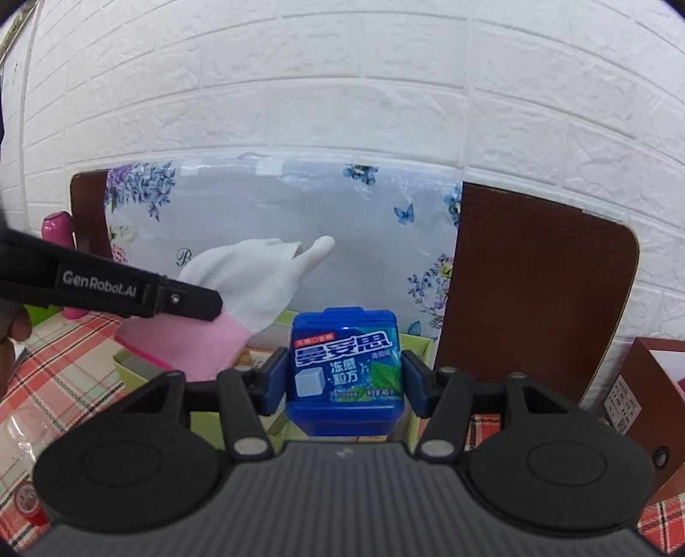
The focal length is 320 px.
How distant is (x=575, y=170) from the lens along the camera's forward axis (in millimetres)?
237

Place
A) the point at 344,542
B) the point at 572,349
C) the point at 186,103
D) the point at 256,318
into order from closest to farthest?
1. the point at 344,542
2. the point at 256,318
3. the point at 572,349
4. the point at 186,103

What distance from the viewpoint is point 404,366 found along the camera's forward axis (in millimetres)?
126

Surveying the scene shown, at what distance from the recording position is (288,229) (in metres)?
0.315

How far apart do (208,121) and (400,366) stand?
1.127ft

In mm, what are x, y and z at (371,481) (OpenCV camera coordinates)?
(5, 36, 48)

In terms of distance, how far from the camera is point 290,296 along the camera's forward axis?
203 millimetres

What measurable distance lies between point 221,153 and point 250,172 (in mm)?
62

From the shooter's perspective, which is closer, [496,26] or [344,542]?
[344,542]

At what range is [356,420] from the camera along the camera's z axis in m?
0.119

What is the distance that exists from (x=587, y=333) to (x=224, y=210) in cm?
41.9

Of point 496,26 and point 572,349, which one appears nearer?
point 496,26

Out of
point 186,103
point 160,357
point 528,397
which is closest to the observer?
point 528,397

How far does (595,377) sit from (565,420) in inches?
13.48

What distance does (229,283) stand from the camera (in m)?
0.194

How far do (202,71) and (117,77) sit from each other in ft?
0.627

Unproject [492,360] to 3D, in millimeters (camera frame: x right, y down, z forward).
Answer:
(160, 89, 307)

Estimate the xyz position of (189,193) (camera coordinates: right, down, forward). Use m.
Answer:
(-0.178, -0.097, 0.332)

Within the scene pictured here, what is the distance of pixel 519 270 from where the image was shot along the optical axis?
26.9cm

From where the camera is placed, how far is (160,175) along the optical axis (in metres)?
0.336

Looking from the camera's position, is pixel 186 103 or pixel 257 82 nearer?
pixel 257 82

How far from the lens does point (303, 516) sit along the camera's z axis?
3.9 cm

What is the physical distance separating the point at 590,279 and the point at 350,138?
11.02 inches
